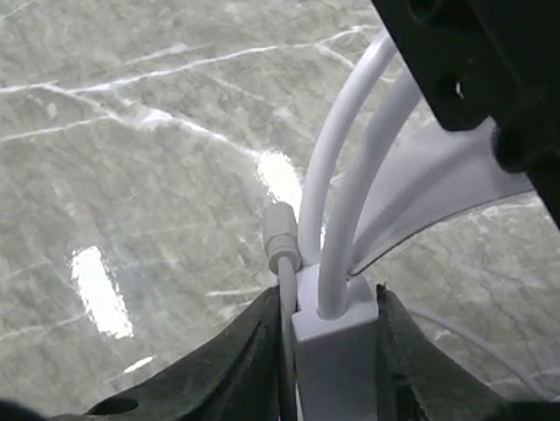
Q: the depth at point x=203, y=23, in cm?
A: 32.5
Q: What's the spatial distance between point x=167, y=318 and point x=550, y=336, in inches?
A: 6.7
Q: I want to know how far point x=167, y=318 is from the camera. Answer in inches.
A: 10.4
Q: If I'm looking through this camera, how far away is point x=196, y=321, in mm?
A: 261
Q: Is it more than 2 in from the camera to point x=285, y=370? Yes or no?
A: yes
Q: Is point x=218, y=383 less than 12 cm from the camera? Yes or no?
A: yes
